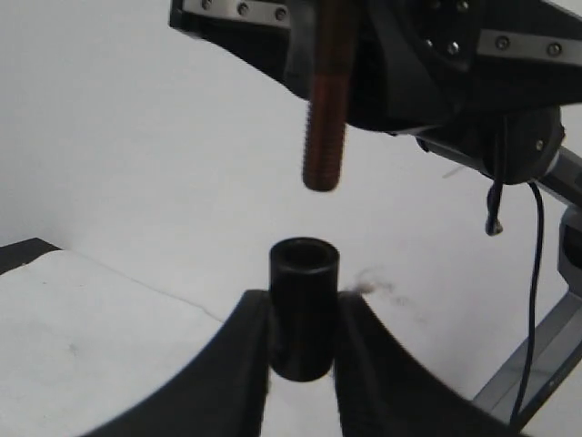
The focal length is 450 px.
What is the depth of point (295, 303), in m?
0.108
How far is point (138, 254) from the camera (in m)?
0.788
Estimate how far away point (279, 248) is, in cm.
11.5
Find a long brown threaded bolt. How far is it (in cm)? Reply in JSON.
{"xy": [325, 110], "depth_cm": 10.9}
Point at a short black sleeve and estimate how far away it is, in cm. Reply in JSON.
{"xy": [304, 306], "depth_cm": 10.8}
